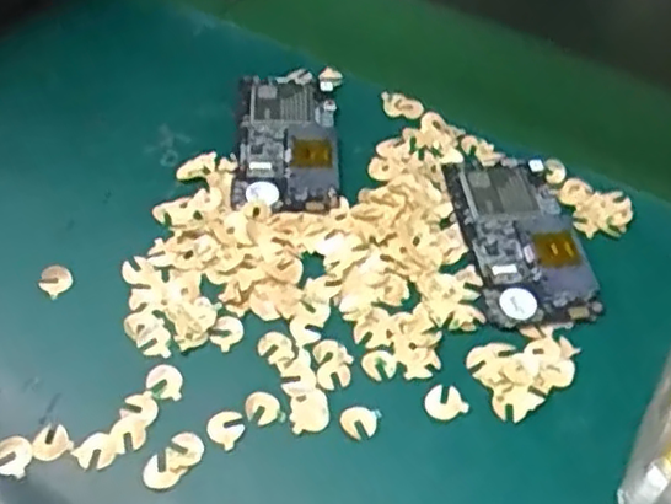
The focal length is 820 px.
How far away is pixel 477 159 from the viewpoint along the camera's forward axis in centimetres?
50.5

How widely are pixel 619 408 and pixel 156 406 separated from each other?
0.229 meters

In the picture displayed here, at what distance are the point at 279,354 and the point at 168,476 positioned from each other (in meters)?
0.081

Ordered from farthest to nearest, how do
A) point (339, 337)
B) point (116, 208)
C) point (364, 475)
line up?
1. point (116, 208)
2. point (339, 337)
3. point (364, 475)

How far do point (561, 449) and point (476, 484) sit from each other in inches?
1.81

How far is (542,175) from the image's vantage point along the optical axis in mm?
497

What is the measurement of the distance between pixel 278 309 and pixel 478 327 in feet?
0.349

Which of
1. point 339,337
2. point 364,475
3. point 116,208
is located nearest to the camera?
point 364,475

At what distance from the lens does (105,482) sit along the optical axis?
38.3cm

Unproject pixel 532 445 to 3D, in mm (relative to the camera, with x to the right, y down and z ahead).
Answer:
(96, 94, 404)

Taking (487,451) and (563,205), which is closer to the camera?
(487,451)

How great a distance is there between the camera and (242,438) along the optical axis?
400 mm

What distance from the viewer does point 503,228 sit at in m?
0.470

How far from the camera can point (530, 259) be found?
46.1 centimetres

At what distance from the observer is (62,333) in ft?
1.428

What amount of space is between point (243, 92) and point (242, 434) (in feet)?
0.738

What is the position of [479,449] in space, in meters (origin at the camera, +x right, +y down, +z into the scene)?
(0.070, 0.096, 0.404)

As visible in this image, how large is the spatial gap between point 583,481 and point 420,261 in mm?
141

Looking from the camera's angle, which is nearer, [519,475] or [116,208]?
[519,475]

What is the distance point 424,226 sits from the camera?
47.4 cm

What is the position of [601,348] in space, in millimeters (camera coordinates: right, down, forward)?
(139, 50, 433)

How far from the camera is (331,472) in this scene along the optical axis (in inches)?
15.44
